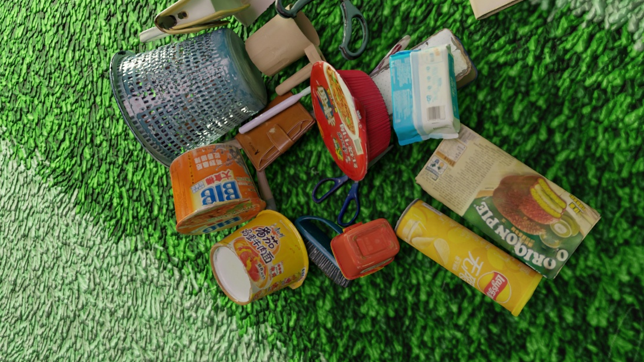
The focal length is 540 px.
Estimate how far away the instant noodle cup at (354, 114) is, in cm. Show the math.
Edges: (318, 61), (362, 179)
True size ≈ 19.5 cm
Size in pixels = √((362 − 318)² + (179 − 61)²) = 126 px
Distance = focal length × true size ÷ size in pixels = 540 × 19.5 ÷ 126 = 83.6 cm
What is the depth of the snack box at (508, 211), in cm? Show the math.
Edges: (435, 149), (576, 248)
True size ≈ 25.1 cm
Size in pixels = √((576 − 435)² + (248 − 149)²) = 172 px
Distance = focal length × true size ÷ size in pixels = 540 × 25.1 ÷ 172 = 78.8 cm
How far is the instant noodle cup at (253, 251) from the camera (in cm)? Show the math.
Edges: (216, 281), (302, 239)
True size ≈ 15.6 cm
Size in pixels = √((302 − 216)² + (281 − 239)²) = 96 px
Distance = focal length × true size ÷ size in pixels = 540 × 15.6 ÷ 96 = 87.8 cm
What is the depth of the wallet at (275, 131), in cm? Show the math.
Edges: (247, 155), (302, 104)
True size ≈ 13.0 cm
Size in pixels = √((302 − 247)² + (155 − 104)²) = 75 px
Distance = focal length × true size ÷ size in pixels = 540 × 13.0 ÷ 75 = 93.6 cm
